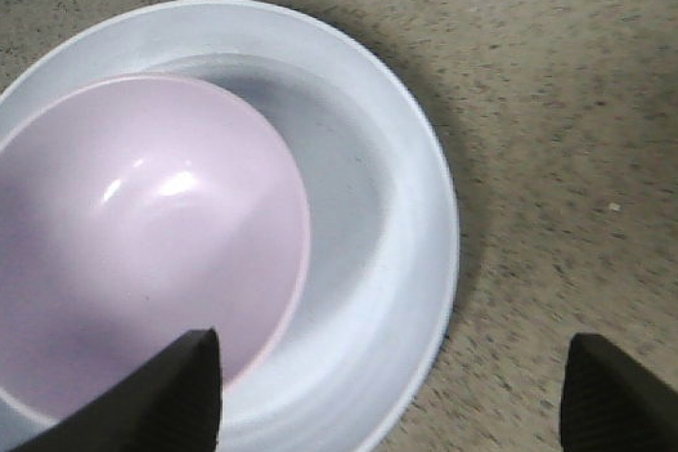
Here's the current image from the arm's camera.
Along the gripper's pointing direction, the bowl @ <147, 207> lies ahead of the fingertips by 6.7 inches.
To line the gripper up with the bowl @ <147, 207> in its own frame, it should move 4.4 inches to the left and 1.0 inches down.
